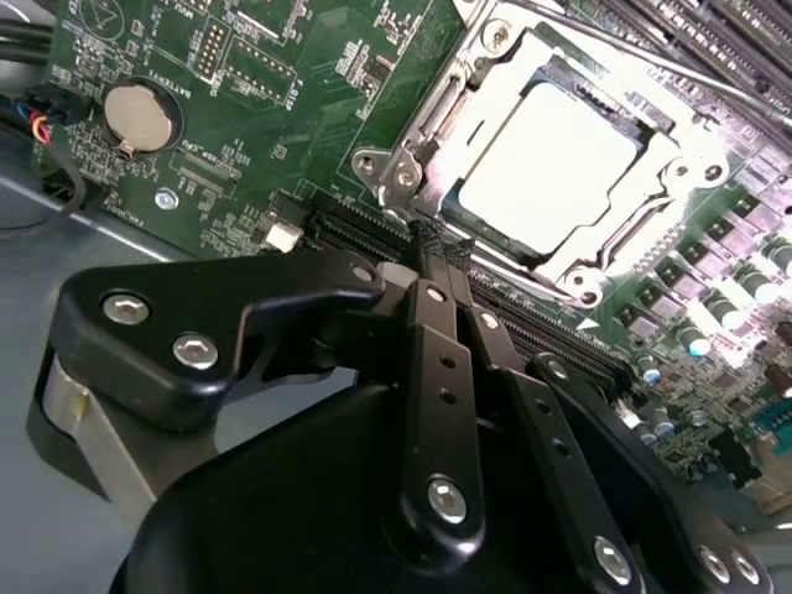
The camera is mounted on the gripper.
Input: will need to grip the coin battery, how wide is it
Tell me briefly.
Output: The estimated width of the coin battery is 2 cm.
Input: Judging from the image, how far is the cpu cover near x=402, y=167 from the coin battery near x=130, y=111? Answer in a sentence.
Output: The real-world distance between the cpu cover and the coin battery is approximately 8 cm.
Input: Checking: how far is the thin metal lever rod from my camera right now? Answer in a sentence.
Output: The estimated depth of the thin metal lever rod from the camera is 14 cm.
